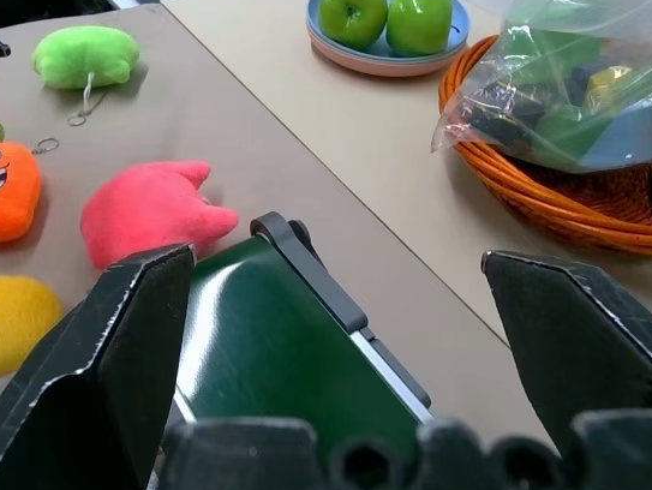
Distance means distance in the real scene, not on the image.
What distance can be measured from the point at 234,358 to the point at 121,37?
38.5 centimetres

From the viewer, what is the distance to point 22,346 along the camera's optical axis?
0.802 feet

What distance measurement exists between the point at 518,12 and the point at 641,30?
0.098 m

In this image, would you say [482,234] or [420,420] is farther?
[482,234]

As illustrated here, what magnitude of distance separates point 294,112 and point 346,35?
0.102m

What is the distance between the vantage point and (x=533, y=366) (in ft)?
0.286

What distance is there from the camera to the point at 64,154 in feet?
1.287

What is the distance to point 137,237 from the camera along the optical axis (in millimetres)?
288

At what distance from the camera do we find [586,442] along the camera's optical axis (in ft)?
0.174

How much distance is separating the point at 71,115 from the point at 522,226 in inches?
16.11

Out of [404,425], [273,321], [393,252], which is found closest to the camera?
[404,425]

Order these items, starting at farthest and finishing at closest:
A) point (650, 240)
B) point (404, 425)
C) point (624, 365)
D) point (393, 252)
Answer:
point (393, 252) > point (650, 240) > point (404, 425) > point (624, 365)

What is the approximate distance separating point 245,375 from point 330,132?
0.289 meters

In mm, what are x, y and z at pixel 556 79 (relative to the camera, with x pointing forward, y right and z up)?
(326, 158, 113)

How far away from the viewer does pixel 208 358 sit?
21.9cm

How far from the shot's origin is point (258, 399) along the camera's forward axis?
0.684 ft

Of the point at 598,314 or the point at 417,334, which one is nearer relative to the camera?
the point at 598,314

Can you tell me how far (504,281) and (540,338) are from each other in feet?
0.053

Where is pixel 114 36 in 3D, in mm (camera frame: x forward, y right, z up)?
(449, -207, 204)

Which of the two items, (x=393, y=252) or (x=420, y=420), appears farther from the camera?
(x=393, y=252)

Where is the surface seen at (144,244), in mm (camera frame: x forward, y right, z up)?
(287, -111, 0)

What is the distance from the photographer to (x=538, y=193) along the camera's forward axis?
0.308 m

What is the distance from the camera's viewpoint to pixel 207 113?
454 millimetres
